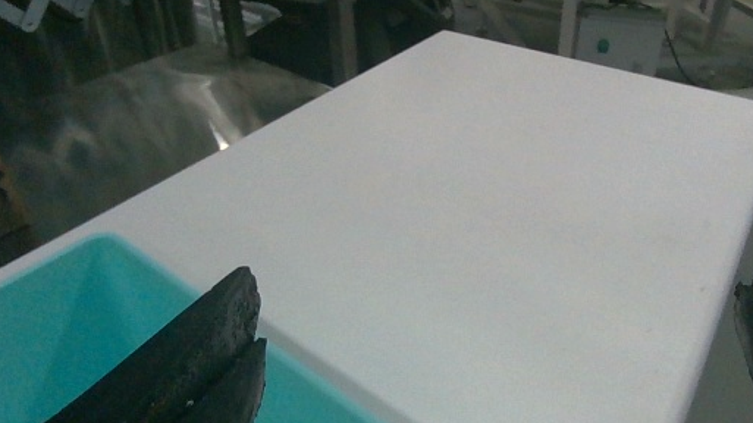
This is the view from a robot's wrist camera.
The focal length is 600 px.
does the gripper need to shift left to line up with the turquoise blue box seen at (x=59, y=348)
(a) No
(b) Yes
(b)

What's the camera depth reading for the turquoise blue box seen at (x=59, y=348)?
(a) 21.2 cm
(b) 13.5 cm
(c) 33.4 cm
(c)

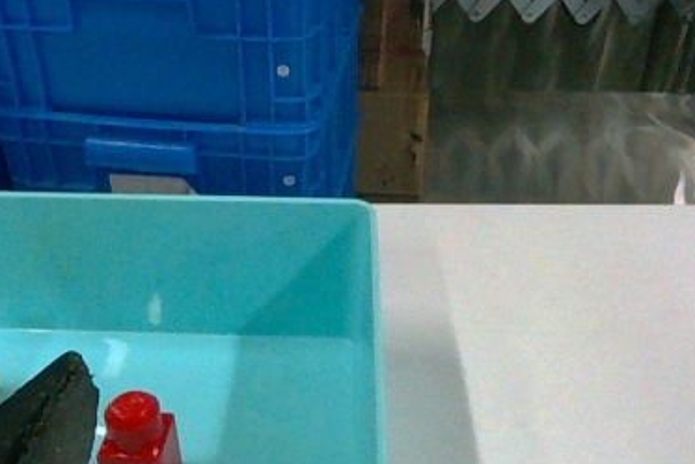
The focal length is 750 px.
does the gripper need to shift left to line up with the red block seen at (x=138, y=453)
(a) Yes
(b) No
(a)

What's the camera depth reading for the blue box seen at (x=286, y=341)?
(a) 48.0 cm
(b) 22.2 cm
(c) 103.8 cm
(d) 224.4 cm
(a)

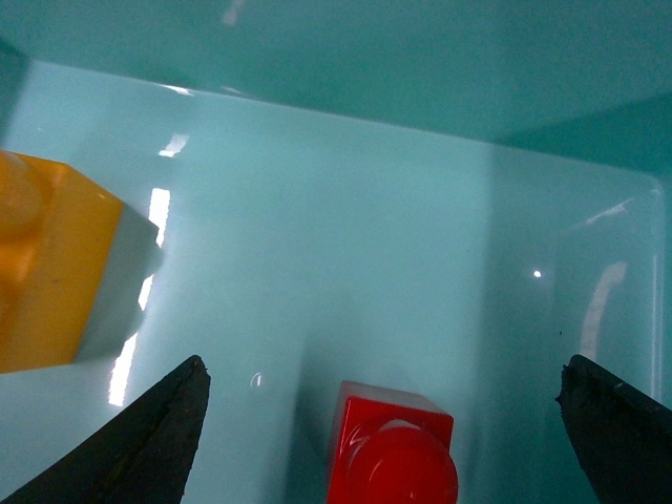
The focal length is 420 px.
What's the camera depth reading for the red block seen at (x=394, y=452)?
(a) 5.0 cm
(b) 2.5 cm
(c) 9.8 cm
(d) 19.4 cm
(c)

